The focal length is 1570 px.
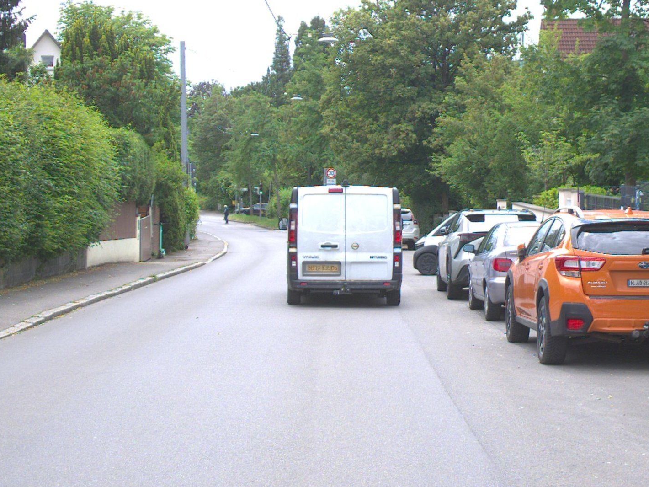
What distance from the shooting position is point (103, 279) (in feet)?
109

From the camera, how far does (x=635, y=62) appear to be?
133 ft

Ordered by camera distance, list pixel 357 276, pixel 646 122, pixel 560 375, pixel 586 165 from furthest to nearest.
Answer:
pixel 586 165 → pixel 646 122 → pixel 357 276 → pixel 560 375

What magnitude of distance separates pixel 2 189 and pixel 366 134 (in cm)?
5469

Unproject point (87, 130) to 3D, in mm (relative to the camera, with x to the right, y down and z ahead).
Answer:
(-4620, -2198, 30666)

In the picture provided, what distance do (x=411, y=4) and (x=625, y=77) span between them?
34978 mm

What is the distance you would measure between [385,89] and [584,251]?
206ft

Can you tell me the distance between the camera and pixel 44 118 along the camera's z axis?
27.4 metres

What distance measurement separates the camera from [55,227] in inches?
1149

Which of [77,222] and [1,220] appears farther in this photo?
[77,222]

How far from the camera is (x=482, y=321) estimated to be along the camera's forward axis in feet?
71.5

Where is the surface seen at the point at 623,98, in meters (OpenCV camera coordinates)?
(7.90, -3.80, 41.18)

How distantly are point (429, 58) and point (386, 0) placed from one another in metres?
6.56

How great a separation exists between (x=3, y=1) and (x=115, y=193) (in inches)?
198

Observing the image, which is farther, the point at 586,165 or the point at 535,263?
the point at 586,165

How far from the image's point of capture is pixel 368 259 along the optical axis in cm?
2423

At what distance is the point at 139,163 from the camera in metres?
38.5

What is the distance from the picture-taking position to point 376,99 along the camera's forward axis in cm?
7523

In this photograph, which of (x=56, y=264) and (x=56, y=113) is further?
(x=56, y=264)

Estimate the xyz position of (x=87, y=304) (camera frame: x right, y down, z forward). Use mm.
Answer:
(-3808, 969, 25248)

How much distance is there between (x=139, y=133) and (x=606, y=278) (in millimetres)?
24785

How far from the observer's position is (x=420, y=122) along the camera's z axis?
239ft

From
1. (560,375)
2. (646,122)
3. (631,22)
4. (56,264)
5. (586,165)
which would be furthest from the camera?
(586,165)
